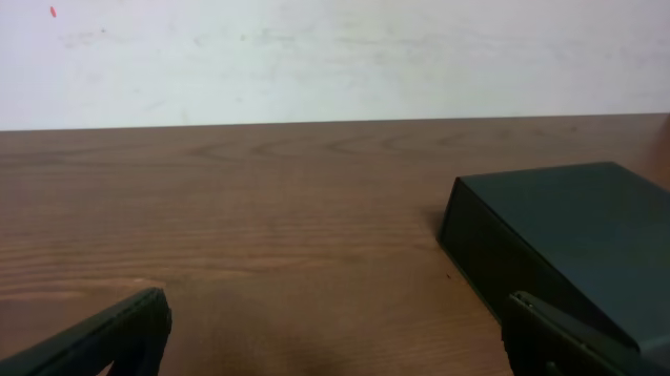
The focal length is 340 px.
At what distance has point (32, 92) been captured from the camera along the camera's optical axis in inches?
19.19

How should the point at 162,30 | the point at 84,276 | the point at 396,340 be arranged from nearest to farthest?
the point at 396,340
the point at 84,276
the point at 162,30

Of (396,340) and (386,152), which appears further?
(386,152)

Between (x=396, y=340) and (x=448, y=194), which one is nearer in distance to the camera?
(x=396, y=340)

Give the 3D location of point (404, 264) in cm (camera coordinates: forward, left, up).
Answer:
(33.6, -6.9, -7.5)

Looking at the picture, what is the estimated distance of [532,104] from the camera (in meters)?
0.718

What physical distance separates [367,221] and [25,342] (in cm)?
30.5

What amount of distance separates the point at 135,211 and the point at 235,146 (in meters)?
0.180

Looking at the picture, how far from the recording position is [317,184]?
0.446 m

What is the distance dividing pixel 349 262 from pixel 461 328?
0.113 m

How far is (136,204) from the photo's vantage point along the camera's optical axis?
386 millimetres

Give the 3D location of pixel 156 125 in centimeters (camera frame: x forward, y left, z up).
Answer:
(54.9, 28.8, 10.1)

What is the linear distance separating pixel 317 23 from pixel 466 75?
300 millimetres

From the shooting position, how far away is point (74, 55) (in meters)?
0.473

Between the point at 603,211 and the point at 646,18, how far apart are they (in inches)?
26.31

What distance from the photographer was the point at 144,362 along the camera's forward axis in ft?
0.277

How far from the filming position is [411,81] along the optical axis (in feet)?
2.022

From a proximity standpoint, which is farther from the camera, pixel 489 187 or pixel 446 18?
pixel 446 18

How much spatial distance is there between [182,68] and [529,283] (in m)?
0.520

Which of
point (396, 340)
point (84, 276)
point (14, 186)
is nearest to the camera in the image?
point (396, 340)

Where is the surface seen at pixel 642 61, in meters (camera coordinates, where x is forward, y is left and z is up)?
(0.738, -0.673, 0.278)

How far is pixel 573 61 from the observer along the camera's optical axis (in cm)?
68.9

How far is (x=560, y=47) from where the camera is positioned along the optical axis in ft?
2.174
